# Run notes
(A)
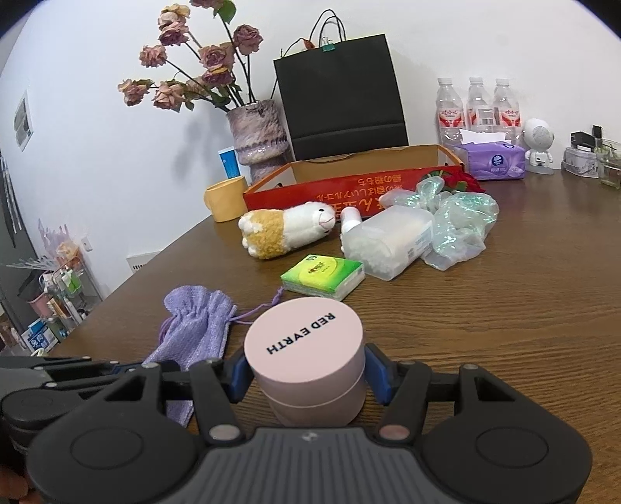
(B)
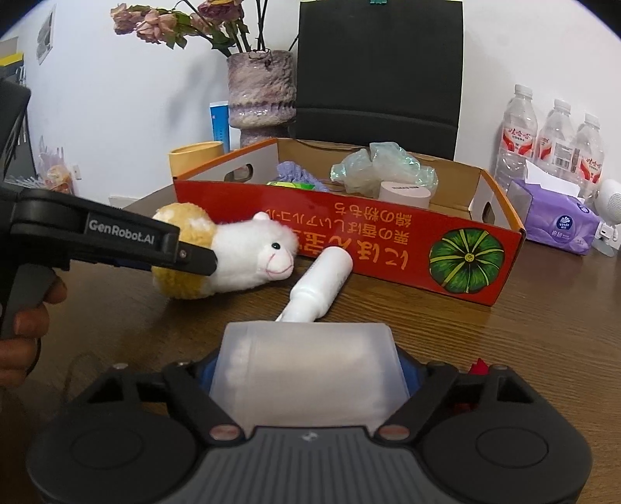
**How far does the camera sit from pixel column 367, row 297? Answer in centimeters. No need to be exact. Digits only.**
22

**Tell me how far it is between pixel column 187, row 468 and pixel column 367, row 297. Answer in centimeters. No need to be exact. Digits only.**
19

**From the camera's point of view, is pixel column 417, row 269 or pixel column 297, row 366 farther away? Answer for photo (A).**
pixel column 417, row 269

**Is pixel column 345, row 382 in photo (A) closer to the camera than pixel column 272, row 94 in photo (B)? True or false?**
True.

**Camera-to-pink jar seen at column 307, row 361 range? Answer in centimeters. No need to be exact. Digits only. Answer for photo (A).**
11

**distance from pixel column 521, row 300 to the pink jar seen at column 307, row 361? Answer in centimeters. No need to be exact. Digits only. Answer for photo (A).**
20

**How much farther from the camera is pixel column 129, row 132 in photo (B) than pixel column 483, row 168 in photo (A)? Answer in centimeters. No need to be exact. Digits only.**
30

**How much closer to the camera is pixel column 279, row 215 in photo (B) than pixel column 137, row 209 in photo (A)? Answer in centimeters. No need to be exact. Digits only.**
77

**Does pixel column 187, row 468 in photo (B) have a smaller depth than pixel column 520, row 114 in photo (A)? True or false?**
True.

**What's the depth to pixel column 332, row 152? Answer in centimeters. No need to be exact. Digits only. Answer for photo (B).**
41

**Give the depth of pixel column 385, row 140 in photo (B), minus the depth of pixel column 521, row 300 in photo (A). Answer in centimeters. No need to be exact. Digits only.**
18

